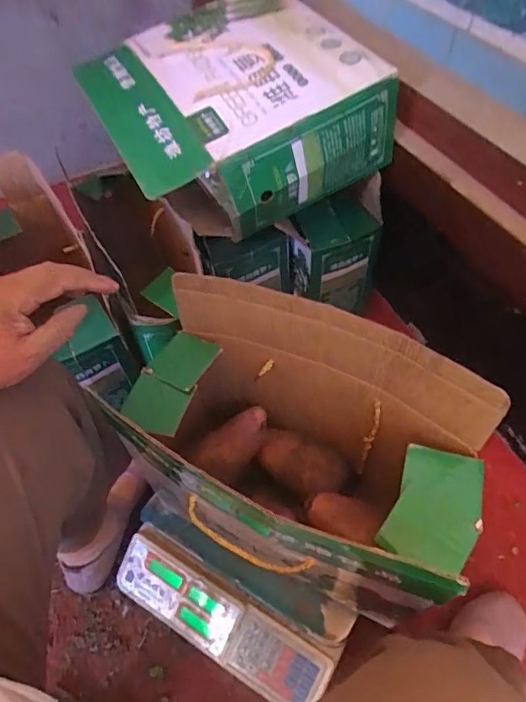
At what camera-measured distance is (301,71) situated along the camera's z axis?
597 millimetres

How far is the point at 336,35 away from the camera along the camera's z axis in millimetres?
625

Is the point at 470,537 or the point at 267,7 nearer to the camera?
the point at 470,537

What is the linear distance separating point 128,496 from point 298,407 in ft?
1.068

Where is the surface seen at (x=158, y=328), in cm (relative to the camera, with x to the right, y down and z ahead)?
(-15.1, -3.2, 70.5)

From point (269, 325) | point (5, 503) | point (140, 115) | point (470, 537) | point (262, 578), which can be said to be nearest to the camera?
point (5, 503)

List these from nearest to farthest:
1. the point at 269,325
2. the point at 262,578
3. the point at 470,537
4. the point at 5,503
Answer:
the point at 5,503 → the point at 470,537 → the point at 269,325 → the point at 262,578

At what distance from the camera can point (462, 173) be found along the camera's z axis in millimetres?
632

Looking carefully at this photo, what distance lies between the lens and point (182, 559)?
0.678m

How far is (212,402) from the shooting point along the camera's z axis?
25.84 inches

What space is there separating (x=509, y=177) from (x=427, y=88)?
183 mm

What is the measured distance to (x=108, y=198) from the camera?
2.801ft

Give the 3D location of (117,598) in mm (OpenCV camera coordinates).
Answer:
(-215, 365, 718)

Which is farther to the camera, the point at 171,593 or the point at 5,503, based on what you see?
the point at 171,593

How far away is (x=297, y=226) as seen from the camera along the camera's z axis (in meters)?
0.723

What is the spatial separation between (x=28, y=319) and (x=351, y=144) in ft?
1.549

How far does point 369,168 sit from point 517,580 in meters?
0.639

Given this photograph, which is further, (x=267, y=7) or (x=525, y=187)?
(x=267, y=7)

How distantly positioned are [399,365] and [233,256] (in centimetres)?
37.8

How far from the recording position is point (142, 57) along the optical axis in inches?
24.94

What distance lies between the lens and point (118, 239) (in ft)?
3.151

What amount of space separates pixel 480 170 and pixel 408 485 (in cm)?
40.6

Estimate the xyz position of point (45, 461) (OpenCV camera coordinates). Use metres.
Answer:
(-0.176, 0.090, 0.395)
